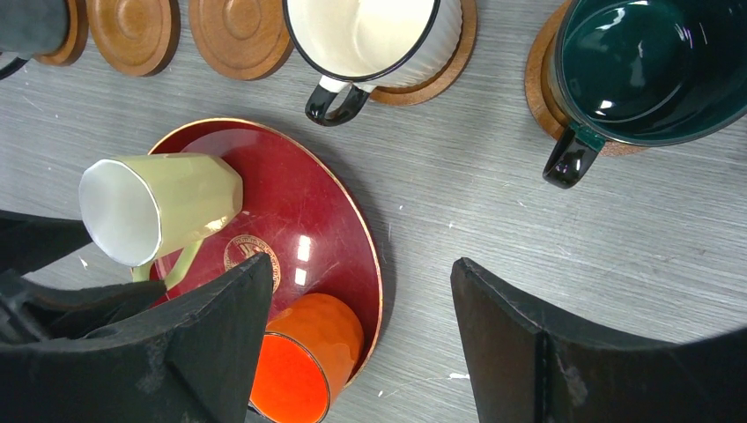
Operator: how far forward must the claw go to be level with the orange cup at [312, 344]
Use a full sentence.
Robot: The along-axis distance from the fingertips to the orange cup at [312, 344] works out to 3.2 centimetres.
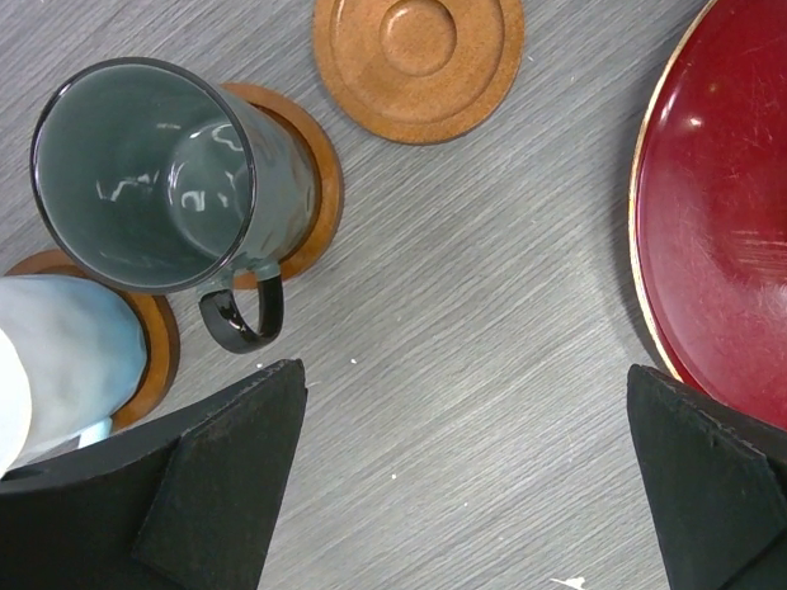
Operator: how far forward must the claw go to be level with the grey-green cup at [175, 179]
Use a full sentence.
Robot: The along-axis distance from the fingertips to the grey-green cup at [175, 179] works out to 15.2 centimetres.
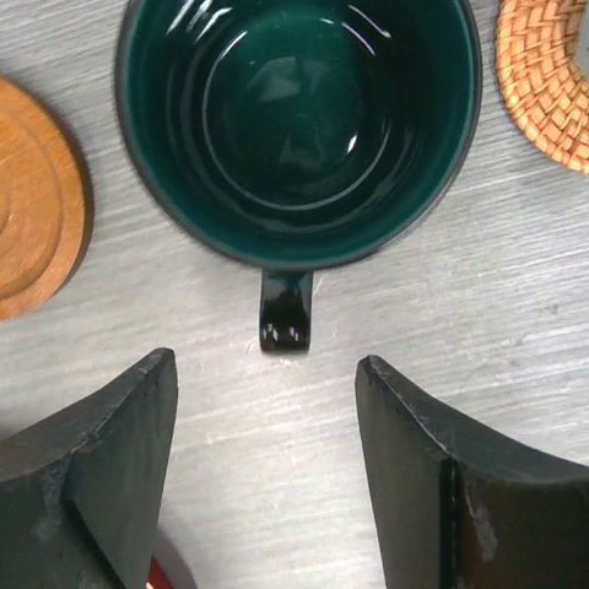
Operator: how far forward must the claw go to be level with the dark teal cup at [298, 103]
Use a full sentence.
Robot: The along-axis distance from the fingertips to the dark teal cup at [298, 103] works out to 11.5 centimetres.
